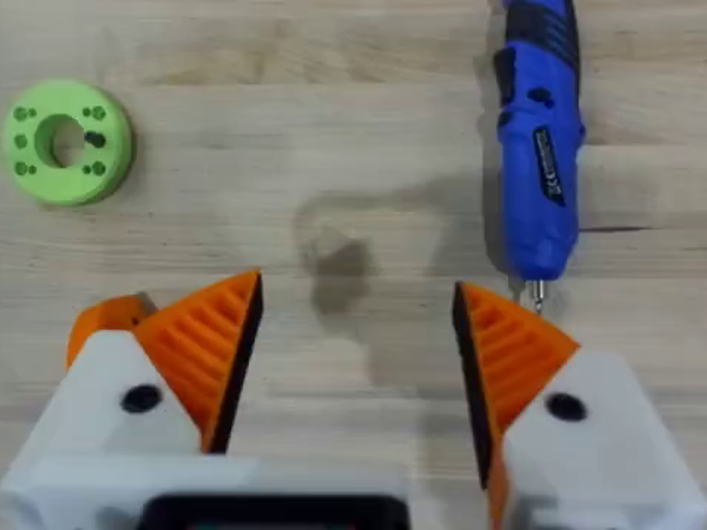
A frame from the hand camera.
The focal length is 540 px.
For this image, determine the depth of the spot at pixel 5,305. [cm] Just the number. 40.1
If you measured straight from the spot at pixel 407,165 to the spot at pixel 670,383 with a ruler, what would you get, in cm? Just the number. 24.0
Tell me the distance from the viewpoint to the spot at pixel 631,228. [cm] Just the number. 38.1
